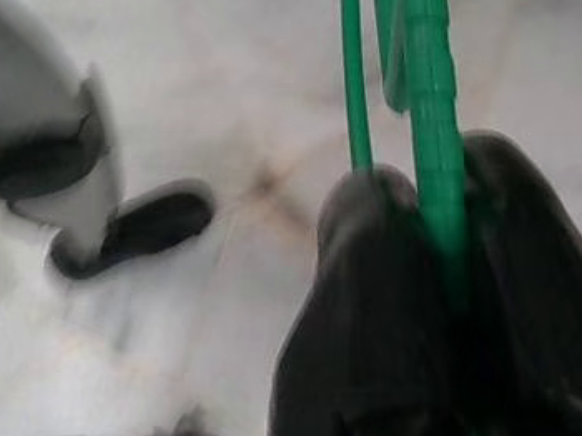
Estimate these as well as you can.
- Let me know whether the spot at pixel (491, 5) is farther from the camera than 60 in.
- Nope
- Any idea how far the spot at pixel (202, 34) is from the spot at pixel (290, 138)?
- 7.3 in
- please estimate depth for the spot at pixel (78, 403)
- 29.7 in
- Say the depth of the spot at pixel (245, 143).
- 31.8 in
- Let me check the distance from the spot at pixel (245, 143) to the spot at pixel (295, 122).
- 2.6 in
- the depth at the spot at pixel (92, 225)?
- 23.7 in
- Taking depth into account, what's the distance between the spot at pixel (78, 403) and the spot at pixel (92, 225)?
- 10.0 in
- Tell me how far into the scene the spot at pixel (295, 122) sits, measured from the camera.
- 32.0 in
